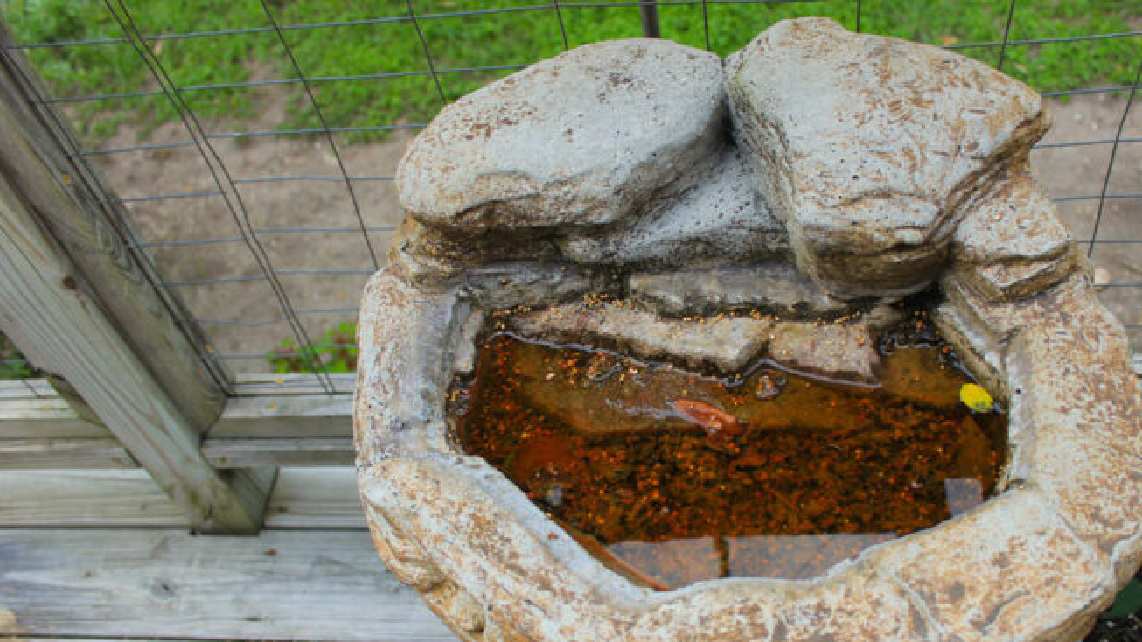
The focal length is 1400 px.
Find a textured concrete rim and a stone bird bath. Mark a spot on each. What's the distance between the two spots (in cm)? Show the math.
Textured concrete rim: pixel (777, 628), depth ≈ 72.9 cm
Stone bird bath: pixel (810, 251), depth ≈ 88.0 cm
Difference across the image ≈ 21.4 cm
Depth difference = 88.0 − 72.9 = 15.1 cm
Distance = √(difference across the image² + depth difference²) = √(21.4² + 15.1²) = 26.2 cm
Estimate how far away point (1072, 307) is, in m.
0.84
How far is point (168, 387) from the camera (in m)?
1.19
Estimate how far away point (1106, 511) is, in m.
0.75
